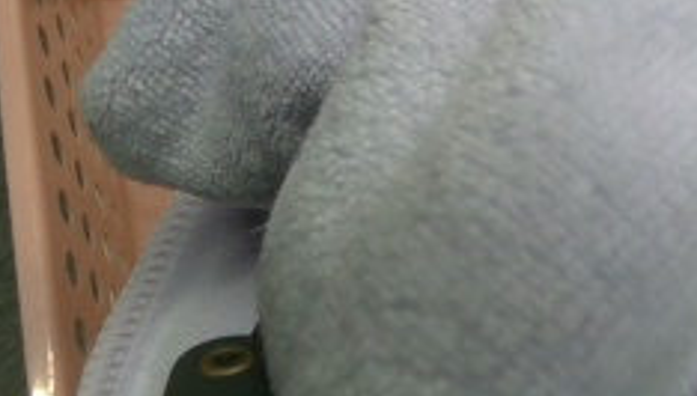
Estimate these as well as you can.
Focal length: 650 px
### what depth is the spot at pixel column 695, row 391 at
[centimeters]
It's about 6.0 cm away.

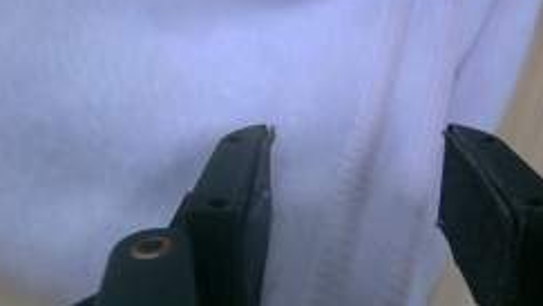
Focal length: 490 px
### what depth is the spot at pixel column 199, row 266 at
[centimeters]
It's about 7.4 cm away.

